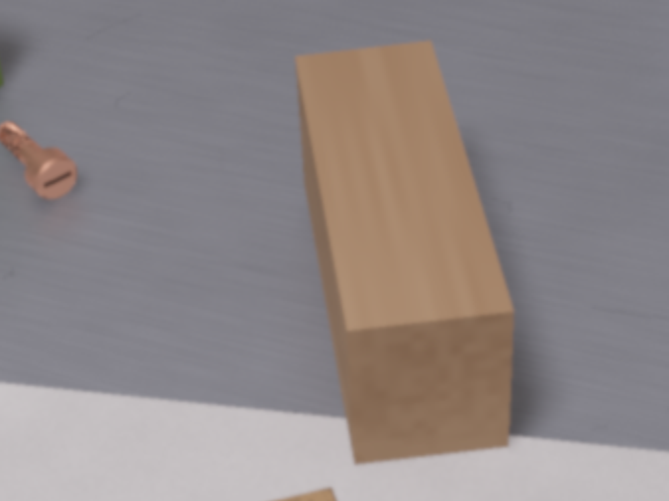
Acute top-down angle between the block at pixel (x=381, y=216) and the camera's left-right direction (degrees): 83
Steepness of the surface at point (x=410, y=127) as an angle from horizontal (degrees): 0
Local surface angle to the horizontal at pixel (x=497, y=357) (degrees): 90
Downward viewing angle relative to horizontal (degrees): 41
